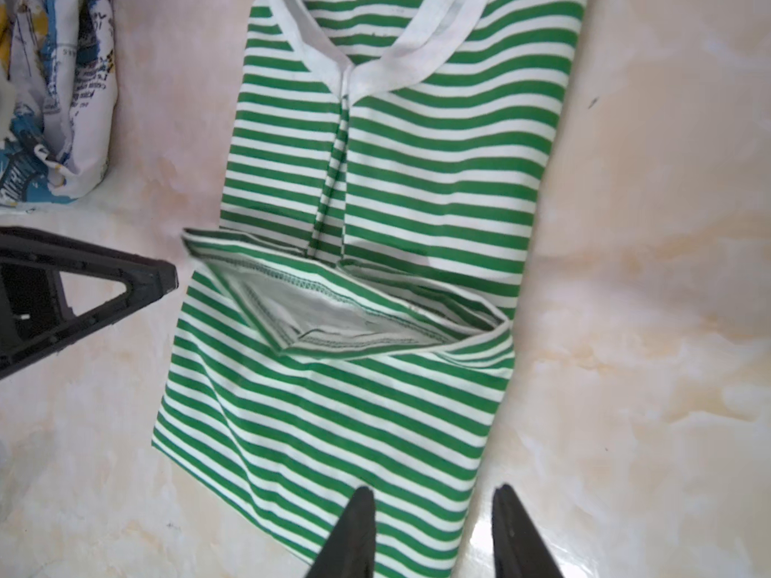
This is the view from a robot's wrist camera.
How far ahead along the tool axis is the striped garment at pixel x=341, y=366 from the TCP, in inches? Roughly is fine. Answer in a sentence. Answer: To be level with the striped garment at pixel x=341, y=366, the gripper must still advance 4 in.
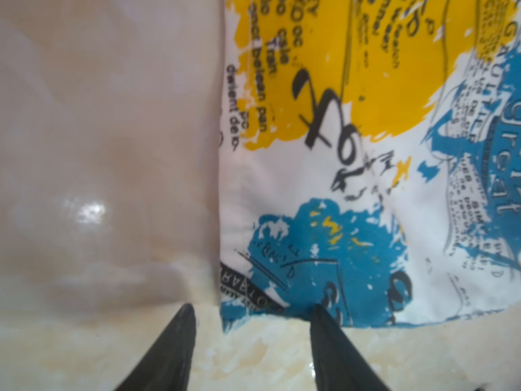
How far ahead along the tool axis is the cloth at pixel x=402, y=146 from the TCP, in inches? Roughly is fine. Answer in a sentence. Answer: To be level with the cloth at pixel x=402, y=146, the gripper must still advance 2 in.
